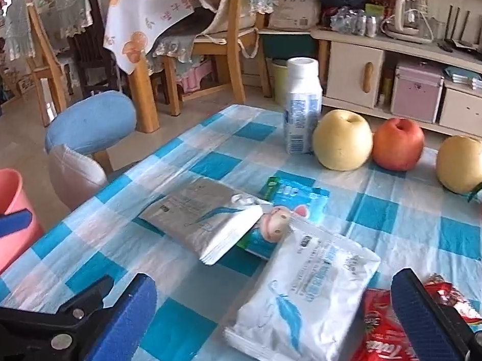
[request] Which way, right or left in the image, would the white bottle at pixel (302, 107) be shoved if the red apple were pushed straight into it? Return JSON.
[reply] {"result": "left"}
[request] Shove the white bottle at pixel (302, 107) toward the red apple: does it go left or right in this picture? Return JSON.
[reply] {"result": "right"}
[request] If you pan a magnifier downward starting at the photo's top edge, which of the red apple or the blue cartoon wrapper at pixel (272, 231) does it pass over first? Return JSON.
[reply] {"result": "the red apple"}
